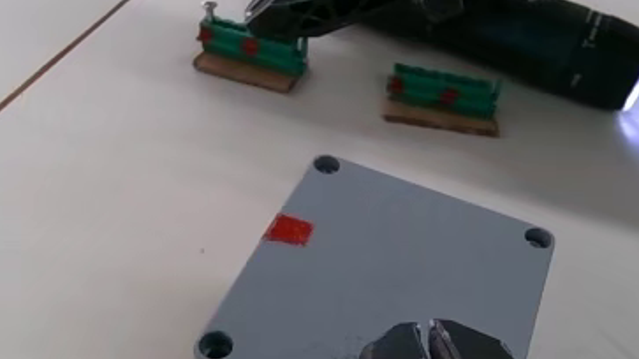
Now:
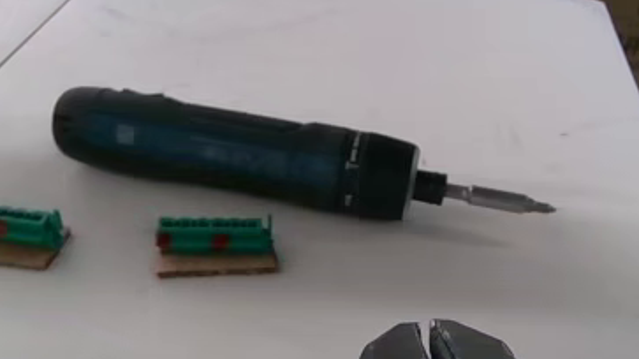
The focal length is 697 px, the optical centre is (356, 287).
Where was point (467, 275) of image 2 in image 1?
out of view
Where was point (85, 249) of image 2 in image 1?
[320, 82]
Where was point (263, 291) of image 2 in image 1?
[482, 150]
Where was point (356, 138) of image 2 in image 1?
[597, 18]
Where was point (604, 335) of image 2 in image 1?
out of view
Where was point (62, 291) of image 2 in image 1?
[298, 115]
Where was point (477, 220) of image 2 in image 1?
out of view
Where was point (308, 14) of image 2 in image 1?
out of view
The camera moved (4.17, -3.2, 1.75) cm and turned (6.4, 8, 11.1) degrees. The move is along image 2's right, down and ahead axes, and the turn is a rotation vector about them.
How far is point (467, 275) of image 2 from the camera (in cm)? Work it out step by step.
Same point in image 1: out of view, so can't triangulate
Depth ≈ 31.1 cm
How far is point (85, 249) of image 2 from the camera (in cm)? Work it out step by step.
Same point in image 1: (320, 82)
Lens distortion: small
Corrected for the turn = (320, 82) rotated by (-6.4, -8, -11.1) degrees = (192, 181)
Shift in x = 192 - 85 = 107 px
Pixels from centre = 192 - 356 = -164 px
Depth = (focal length · move right - pixels from centre · move ahead) / shift = (697 · 4.17 - (-164) · 1.75) / 107 = (2906.49 - (-287)) / 107 = 3193.49 / 107 = 29.8 cm
